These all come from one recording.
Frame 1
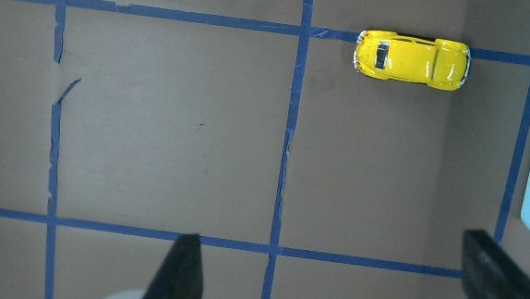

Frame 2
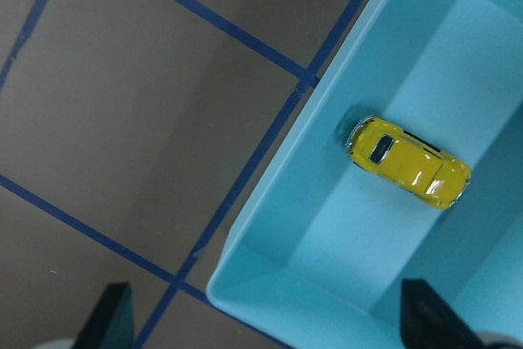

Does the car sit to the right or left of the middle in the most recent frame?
right

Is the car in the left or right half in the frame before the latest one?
right

